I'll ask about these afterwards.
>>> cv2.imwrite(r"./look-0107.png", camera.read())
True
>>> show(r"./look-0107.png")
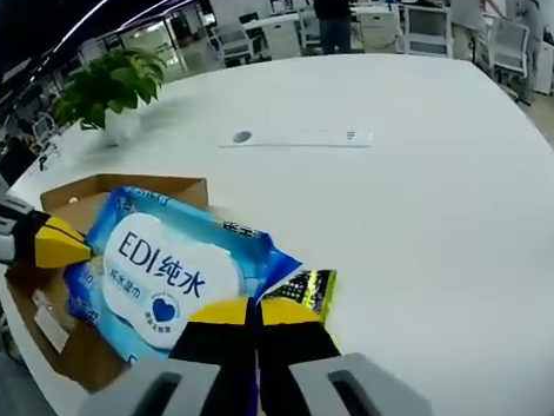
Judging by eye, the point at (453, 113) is 39.2 centimeters from the camera.
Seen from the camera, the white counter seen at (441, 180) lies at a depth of 29.5 centimeters.
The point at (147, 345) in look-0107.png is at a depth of 11.8 centimeters.
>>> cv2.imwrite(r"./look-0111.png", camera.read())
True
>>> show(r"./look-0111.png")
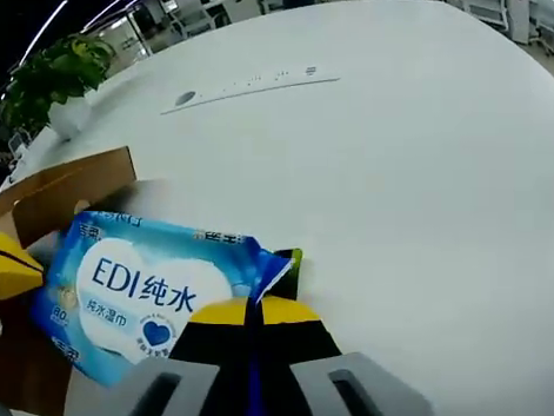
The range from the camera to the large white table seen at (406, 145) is 18.8 centimeters.
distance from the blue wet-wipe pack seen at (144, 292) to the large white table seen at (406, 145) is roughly 22.2 centimeters
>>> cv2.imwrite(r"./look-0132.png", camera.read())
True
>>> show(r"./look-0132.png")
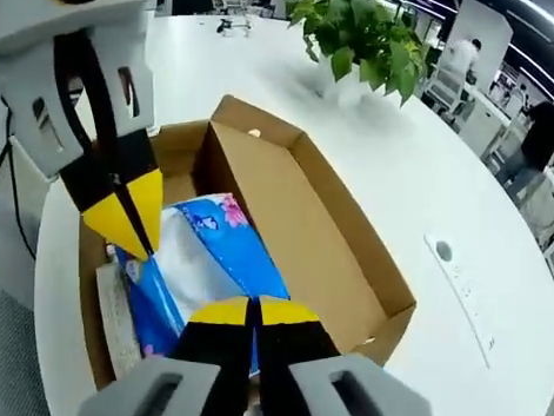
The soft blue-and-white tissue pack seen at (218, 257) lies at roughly 13.7 centimeters from the camera.
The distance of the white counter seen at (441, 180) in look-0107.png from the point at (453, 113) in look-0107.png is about 22.6 centimeters.
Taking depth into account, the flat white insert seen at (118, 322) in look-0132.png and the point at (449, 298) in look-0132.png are 43.1 centimeters apart.
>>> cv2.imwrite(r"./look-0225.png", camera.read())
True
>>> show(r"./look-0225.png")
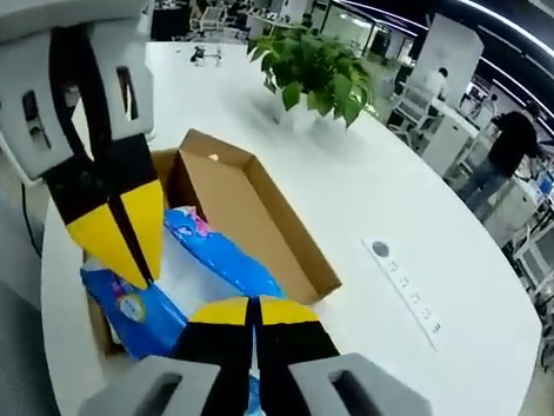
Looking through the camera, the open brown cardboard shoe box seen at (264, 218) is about 41.5 centimeters away.
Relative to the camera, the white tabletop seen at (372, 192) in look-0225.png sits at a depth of 60.6 centimeters.
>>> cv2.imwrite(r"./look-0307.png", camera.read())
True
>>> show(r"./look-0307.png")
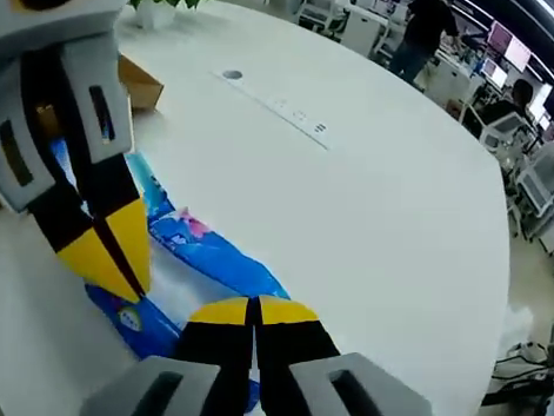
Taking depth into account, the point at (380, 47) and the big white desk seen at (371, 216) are 293.9 centimeters apart.
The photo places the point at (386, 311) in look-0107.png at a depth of 20.8 centimeters.
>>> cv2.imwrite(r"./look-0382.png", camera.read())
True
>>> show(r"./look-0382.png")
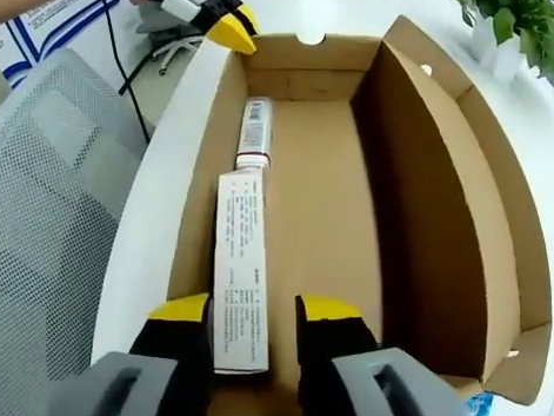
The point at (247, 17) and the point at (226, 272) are 23.2 centimeters apart.
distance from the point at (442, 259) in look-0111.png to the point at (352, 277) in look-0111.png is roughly 6.1 centimeters
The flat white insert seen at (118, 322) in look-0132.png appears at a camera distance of 15.1 centimeters.
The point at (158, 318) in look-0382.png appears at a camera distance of 8.5 centimeters.
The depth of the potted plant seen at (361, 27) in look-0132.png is 39.8 centimeters.
